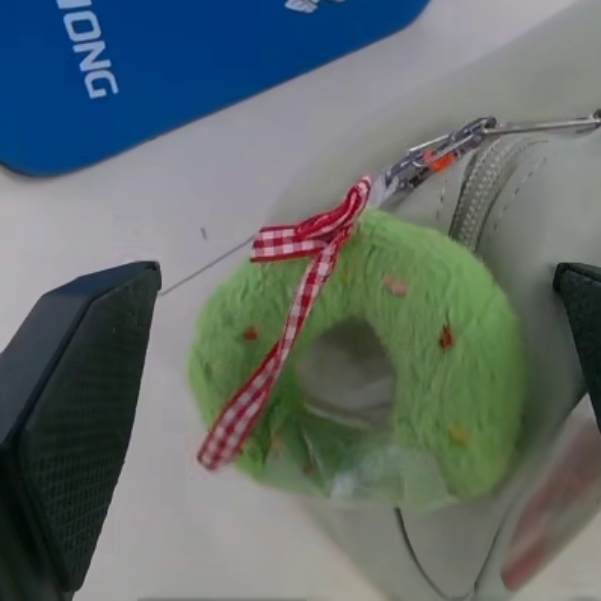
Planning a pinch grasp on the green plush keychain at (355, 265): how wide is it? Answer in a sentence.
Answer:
The true width of the green plush keychain at (355, 265) is 5.9 cm.
